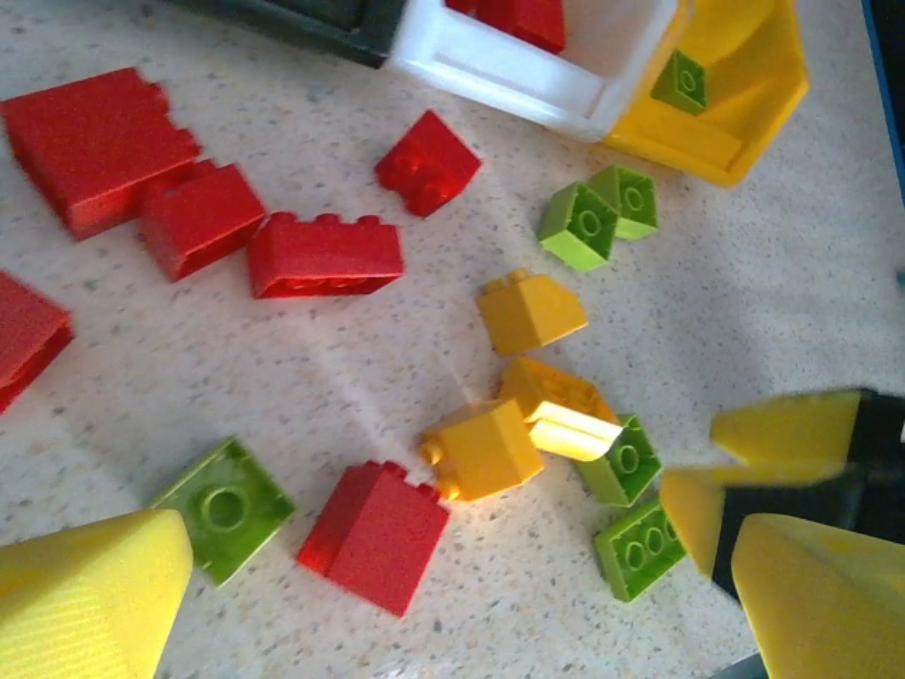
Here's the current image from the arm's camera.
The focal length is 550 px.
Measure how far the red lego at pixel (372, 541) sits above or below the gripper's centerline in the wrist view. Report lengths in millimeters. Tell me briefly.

Go 65 mm down.

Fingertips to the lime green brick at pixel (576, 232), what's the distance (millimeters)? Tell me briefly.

That's about 208 mm.

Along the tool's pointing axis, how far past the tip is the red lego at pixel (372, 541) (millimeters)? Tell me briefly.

About 60 mm, forward only.

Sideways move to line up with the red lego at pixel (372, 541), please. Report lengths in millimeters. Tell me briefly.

28 mm to the left.

